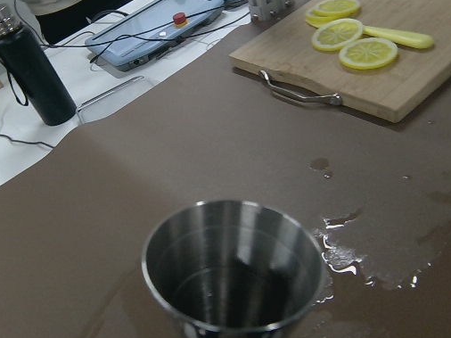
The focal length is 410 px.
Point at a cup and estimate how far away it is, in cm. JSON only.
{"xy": [233, 267], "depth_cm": 18.7}
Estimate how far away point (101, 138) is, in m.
0.511
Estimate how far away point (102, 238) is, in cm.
38.6
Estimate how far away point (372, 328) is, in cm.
25.8
